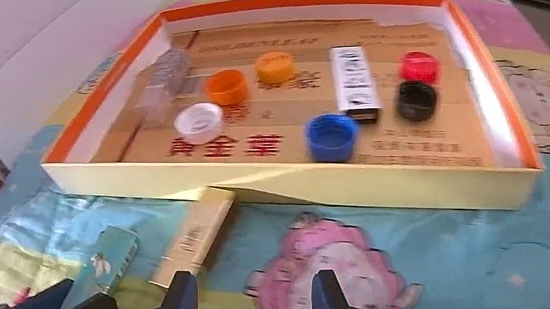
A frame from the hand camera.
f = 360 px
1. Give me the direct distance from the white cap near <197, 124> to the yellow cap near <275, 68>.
7.3 cm
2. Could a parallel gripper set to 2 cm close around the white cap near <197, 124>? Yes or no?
no
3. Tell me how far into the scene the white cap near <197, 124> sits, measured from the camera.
23.8 cm
